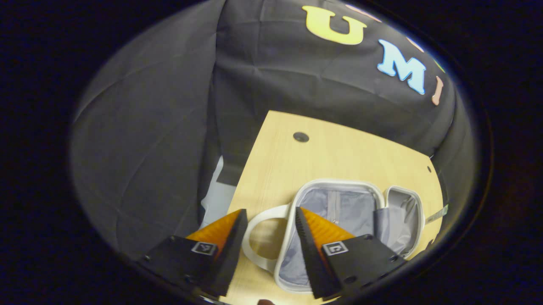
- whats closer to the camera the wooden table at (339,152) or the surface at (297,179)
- The surface at (297,179) is nearer the lens.
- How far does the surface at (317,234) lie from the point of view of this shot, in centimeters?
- Estimated at 8.4 cm.
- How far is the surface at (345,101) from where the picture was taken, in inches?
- 26.9 in.
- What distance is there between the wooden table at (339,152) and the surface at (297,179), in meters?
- I get 0.238 m.
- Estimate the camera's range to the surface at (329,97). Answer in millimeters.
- About 700 mm.
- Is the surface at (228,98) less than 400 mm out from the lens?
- Nope.
